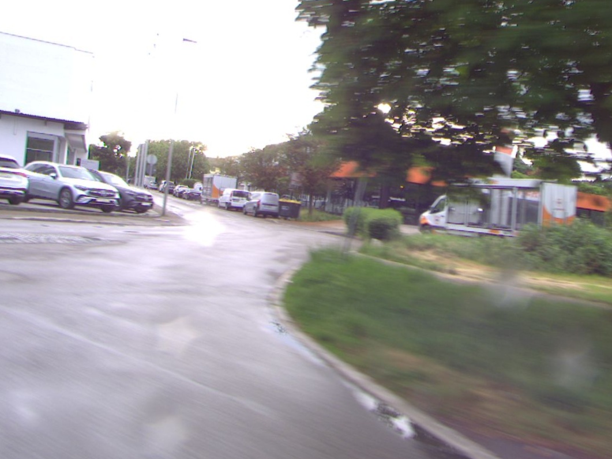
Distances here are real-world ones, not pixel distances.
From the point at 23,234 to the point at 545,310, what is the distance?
482 inches

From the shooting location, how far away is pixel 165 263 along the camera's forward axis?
39.1 feet

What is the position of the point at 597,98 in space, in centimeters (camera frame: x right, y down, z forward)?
(251, -108, 462)

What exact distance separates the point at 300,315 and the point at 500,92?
4197 mm

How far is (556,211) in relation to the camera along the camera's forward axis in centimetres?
2222

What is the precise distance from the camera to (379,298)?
857 cm

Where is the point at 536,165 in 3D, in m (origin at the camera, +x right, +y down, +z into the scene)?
(4.86, -1.31, 11.49)

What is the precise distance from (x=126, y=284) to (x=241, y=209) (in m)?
40.5

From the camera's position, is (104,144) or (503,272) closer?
(503,272)

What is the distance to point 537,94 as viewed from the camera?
434 cm

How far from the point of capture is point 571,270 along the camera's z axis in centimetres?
1836

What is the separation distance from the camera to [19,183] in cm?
2057

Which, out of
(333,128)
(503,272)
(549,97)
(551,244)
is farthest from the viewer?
(551,244)

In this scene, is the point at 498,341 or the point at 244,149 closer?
the point at 498,341

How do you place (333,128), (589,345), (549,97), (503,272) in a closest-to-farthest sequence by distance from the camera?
(549,97) → (589,345) → (333,128) → (503,272)

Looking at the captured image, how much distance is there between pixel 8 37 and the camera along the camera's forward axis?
46.4 m

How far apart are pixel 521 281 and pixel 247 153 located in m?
39.2

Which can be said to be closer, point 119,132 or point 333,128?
point 333,128

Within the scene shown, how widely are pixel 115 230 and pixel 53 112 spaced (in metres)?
32.9

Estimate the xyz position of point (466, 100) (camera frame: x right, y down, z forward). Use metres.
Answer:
(1.47, -1.14, 5.04)

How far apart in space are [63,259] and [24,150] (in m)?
41.1

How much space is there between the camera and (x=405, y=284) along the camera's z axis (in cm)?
1006

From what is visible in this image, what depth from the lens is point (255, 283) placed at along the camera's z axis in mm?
10576
